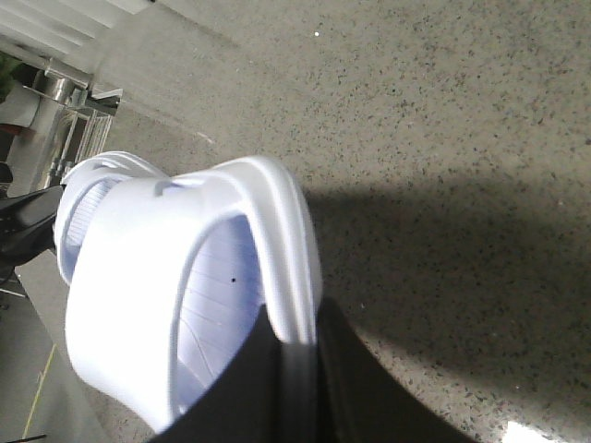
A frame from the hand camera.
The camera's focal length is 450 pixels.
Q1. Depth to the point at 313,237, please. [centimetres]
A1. Its depth is about 11.2 centimetres.

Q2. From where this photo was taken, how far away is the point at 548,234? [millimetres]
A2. It's about 227 millimetres away.

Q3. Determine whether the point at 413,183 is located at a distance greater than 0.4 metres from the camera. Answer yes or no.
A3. No

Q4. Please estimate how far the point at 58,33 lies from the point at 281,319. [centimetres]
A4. ~143.9 centimetres

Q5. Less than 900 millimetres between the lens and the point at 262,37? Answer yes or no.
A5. Yes

